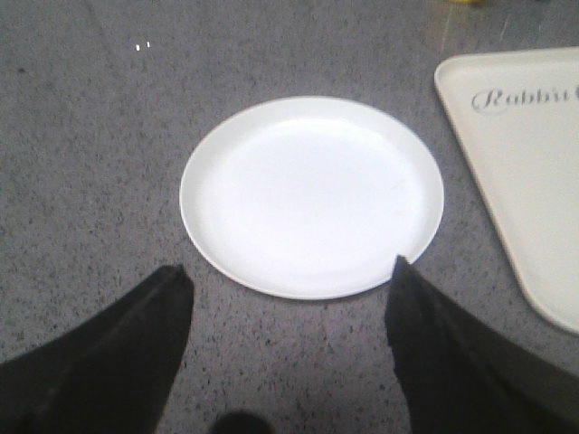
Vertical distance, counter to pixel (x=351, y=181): 0 millimetres
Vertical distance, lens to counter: 260 millimetres
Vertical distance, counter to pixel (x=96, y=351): 186 millimetres
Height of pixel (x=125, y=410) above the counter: 170 millimetres
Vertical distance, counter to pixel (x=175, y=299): 163 millimetres
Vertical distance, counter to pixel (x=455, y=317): 174 millimetres
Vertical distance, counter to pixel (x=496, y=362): 183 millimetres
